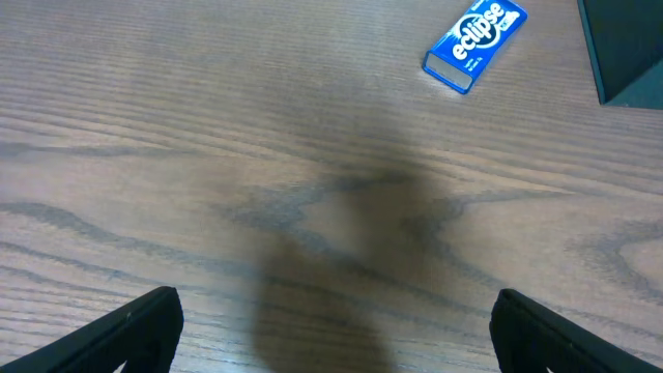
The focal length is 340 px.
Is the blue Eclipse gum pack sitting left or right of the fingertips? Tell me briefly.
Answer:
From what I can see, right.
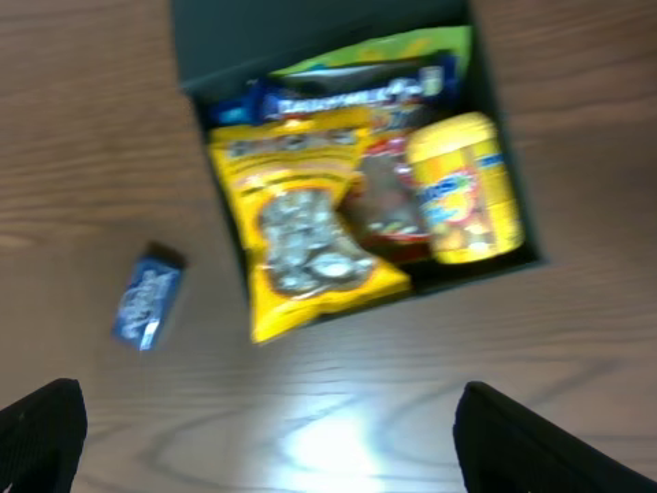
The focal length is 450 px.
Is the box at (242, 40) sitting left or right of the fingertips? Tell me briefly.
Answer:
From what I can see, left.
